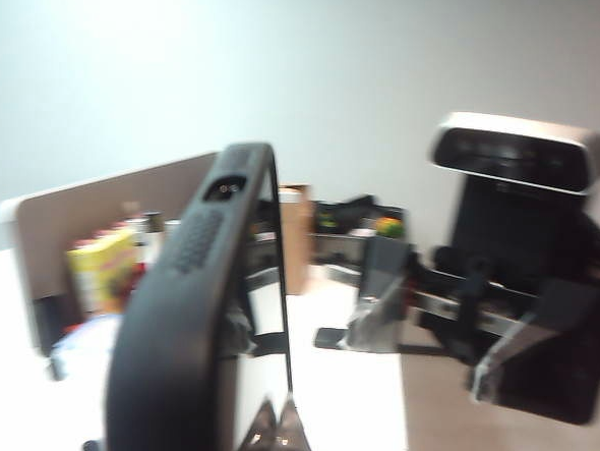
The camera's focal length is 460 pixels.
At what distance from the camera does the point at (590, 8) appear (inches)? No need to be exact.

59 inches.

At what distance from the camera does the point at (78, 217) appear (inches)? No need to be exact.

40 inches.

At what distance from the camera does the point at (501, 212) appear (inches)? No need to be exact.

10 inches.

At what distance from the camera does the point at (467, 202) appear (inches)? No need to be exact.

10 inches.

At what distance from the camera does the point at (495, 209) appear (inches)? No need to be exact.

10 inches.

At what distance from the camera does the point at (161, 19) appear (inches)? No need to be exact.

69 inches.

